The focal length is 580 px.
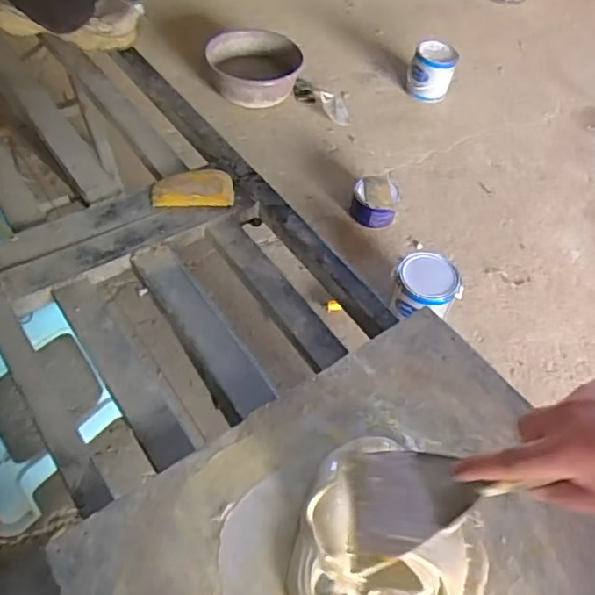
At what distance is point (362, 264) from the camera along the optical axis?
66.82 inches

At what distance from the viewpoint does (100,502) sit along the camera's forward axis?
489mm

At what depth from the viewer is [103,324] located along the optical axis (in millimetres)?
612

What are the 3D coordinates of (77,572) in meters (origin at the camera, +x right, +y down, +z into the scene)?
(-0.172, 0.215, 0.451)

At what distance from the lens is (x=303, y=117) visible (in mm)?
2078

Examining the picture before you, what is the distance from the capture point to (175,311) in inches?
24.59

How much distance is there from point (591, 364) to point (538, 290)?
258mm

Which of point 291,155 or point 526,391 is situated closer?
point 526,391

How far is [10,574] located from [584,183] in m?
1.987

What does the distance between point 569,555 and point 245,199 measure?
0.527 m

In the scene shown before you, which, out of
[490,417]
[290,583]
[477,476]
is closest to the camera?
[477,476]

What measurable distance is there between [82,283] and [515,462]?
18.85 inches

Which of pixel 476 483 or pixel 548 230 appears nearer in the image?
pixel 476 483

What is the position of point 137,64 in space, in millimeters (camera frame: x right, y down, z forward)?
(-256, -373, 921)

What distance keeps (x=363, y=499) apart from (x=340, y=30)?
8.248 feet

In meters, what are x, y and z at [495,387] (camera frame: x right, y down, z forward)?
(0.205, 0.093, 0.596)

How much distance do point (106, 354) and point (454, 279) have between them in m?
1.044

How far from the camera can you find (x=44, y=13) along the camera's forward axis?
866 mm

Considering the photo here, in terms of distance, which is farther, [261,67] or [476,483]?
[261,67]

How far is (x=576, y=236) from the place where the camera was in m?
1.802

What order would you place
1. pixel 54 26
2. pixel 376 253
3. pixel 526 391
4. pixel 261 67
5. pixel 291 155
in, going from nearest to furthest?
pixel 54 26 → pixel 526 391 → pixel 376 253 → pixel 291 155 → pixel 261 67

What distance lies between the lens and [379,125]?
6.909ft

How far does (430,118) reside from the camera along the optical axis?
215.8 centimetres
